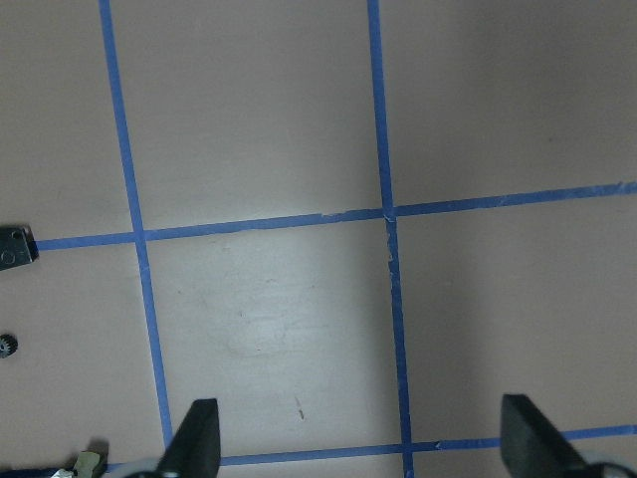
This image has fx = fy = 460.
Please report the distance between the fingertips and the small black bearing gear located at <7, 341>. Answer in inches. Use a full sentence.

From the fingertips, the distance to the small black bearing gear located at <7, 341> comes to 17.5 in.

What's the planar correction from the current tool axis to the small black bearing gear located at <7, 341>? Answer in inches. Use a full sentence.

In the gripper's own frame, pointing the fingers straight at the small black bearing gear located at <7, 341> calls for a shift of 12.9 in to the left and 3.0 in down.

